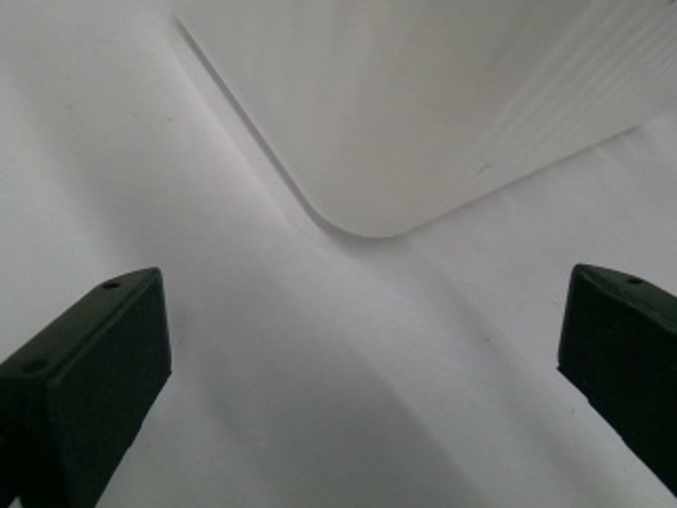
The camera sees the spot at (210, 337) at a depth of 11.8 cm.
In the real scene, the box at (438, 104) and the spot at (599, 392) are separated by 6.4 cm, point to point.
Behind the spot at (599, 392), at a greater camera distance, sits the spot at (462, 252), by 7.8 cm.
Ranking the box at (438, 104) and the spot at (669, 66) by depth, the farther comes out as the spot at (669, 66).
